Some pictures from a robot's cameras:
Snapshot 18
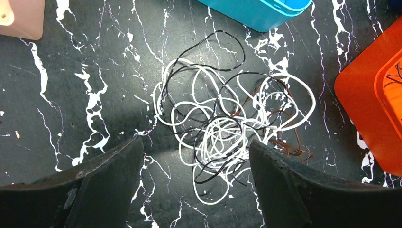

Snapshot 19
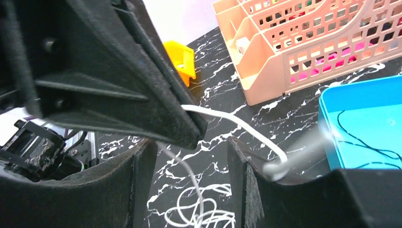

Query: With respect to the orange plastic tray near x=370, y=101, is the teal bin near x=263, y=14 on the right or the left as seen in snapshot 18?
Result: left
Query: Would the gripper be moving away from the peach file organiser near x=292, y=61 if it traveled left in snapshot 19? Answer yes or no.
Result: yes
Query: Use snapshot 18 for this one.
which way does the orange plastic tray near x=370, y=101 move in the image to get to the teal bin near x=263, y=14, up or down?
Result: up
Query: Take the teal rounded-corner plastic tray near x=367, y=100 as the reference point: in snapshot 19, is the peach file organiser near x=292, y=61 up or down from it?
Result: up
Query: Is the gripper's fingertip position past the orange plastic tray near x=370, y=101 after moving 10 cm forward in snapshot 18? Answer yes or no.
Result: yes
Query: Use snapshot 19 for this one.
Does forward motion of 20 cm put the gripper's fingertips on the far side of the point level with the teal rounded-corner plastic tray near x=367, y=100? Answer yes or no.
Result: yes
